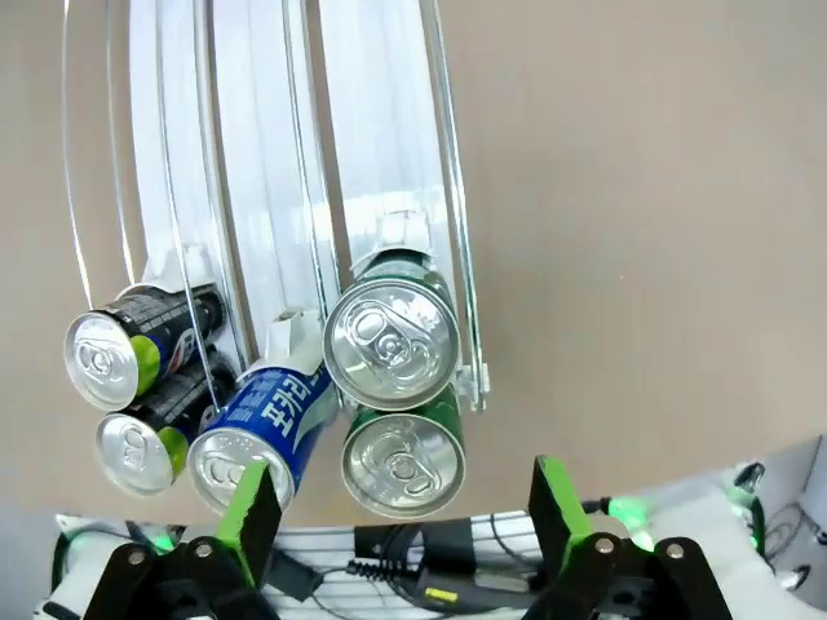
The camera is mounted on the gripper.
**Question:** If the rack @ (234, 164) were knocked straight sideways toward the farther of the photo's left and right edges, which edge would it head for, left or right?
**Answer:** Right.

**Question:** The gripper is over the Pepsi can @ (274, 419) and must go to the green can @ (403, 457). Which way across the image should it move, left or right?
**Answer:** Right.

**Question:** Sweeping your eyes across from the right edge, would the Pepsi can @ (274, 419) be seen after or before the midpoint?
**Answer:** After.

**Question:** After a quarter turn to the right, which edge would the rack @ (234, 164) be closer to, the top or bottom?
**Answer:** Top.

